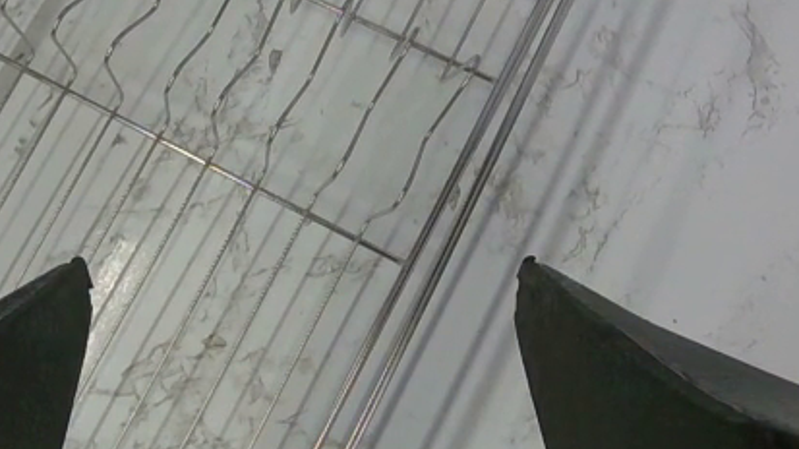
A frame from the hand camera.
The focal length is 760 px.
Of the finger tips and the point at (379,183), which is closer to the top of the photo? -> The point at (379,183)
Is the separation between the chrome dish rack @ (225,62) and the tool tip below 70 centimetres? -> Yes
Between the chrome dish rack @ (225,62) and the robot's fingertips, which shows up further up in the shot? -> The chrome dish rack @ (225,62)
